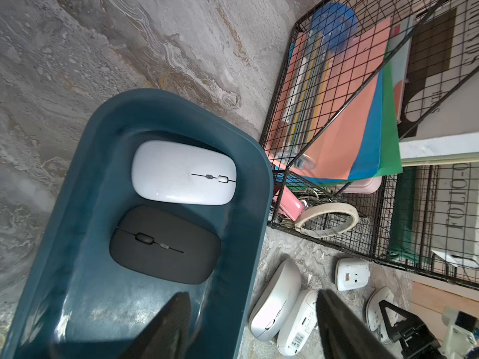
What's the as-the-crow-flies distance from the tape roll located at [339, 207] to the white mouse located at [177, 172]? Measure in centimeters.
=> approx. 20.1 cm
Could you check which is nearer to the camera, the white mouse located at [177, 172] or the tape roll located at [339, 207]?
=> the white mouse
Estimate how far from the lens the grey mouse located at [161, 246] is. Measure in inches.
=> approx. 7.5 in
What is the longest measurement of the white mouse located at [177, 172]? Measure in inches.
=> approx. 4.2 in
